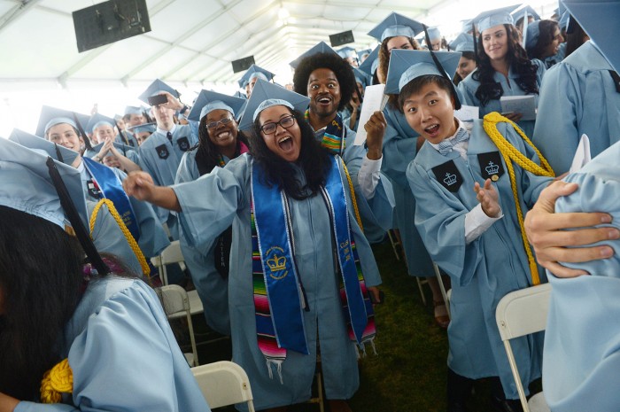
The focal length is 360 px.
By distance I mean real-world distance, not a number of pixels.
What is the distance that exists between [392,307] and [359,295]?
143cm

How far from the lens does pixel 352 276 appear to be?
2117 millimetres

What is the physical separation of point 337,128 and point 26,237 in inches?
78.3

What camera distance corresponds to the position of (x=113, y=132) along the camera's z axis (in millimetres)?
5449

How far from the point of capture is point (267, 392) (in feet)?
7.00

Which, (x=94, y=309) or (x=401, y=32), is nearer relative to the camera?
(x=94, y=309)

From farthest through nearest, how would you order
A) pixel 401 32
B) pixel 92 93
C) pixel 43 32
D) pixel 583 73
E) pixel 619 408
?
pixel 92 93
pixel 43 32
pixel 401 32
pixel 583 73
pixel 619 408

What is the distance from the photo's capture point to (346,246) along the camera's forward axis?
2.11 m

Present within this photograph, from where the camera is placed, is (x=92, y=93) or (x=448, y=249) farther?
(x=92, y=93)

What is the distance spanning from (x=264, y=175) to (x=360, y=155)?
760mm

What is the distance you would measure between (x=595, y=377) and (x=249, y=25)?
1758 centimetres

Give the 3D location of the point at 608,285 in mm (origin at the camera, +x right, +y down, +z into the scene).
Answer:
(524, 140, 637)

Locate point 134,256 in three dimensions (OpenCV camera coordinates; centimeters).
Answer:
(-108, 31, 224)

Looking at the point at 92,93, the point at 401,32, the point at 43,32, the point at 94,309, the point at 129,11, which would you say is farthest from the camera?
the point at 92,93

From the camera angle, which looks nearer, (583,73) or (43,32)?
(583,73)

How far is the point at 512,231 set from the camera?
1872 millimetres

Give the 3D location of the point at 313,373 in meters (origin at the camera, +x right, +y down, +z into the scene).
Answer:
(0.02, 0.98, 2.12)

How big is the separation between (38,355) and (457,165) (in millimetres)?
1874

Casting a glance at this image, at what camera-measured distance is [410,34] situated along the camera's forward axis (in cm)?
353

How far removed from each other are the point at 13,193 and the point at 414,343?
275cm

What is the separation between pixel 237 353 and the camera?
7.09 ft

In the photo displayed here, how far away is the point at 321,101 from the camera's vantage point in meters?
2.81

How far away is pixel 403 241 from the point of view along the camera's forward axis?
3182mm
